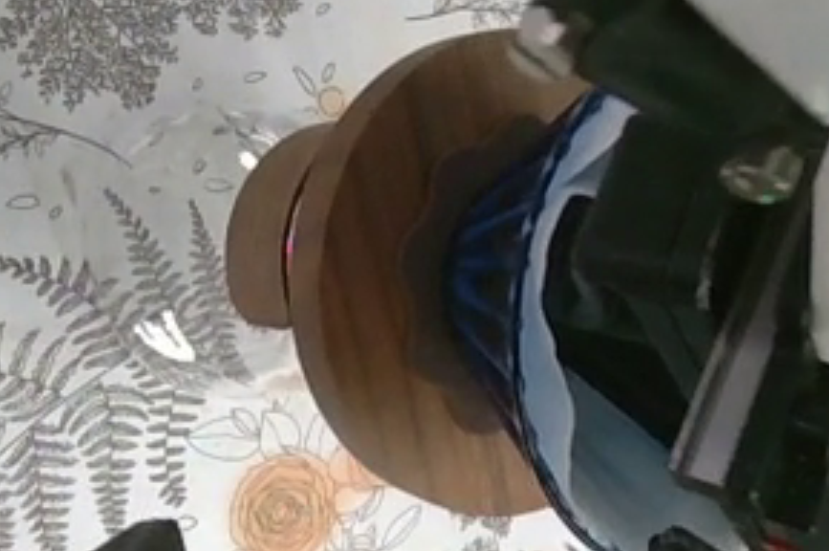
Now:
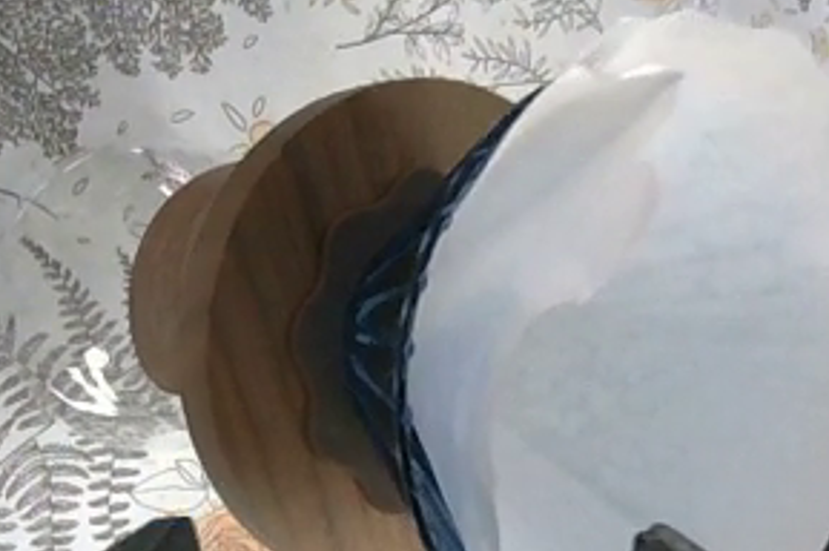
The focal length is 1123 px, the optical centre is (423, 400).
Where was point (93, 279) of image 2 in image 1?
[162, 229]
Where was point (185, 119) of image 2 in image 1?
[257, 79]
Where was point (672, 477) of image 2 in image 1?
hidden
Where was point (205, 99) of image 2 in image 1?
[277, 61]
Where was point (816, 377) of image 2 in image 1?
moved
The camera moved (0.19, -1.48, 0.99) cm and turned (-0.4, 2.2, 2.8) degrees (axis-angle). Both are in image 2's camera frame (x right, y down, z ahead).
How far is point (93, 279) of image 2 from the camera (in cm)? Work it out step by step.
Same point in image 1: (162, 229)
Lens distortion: small
Corrected for the turn = (162, 229) rotated by (0.4, -2.2, -2.8) degrees = (107, 233)
Disparity in y = 233 − 279 = -46 px
Pixels from centre = 233 − 400 = -167 px
Depth = (focal length × move down − pixels from centre × move ahead) / disparity = (1123 × (-1.48) − (-167) × 0.99) / (-46) = (-1662.04 − (-165.33)) / (-46) = -1496.71 / (-46) = 32.5 cm
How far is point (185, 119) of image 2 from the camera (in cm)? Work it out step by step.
Same point in image 1: (257, 79)
Lens distortion: small
Corrected for the turn = (257, 79) rotated by (0.4, -2.2, -2.8) degrees = (196, 78)
Disparity in y = 78 − 119 = -41 px
Pixels from centre = 78 − 400 = -322 px
Depth = (focal length × move down − pixels from centre × move ahead) / disparity = (1123 × (-1.48) − (-322) × 0.99) / (-41) = (-1662.04 − (-318.78)) / (-41) = -1343.26 / (-41) = 32.8 cm
